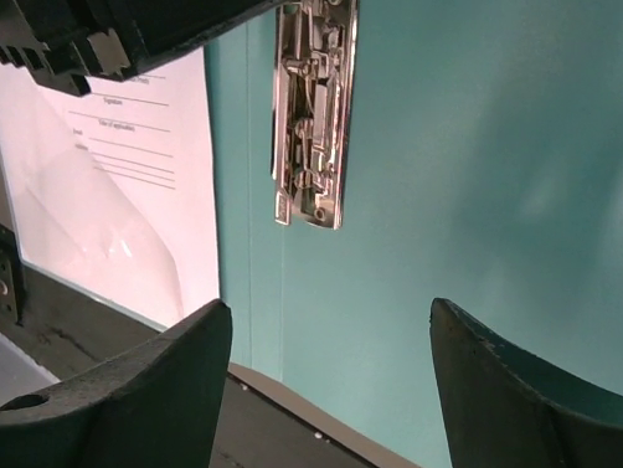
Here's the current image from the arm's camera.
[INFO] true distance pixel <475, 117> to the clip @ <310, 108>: 2.8 in.
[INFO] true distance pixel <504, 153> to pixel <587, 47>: 1.7 in.
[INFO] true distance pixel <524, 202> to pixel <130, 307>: 10.5 in.
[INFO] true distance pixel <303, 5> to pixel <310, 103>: 1.5 in.
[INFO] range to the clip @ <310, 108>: 8.3 in.
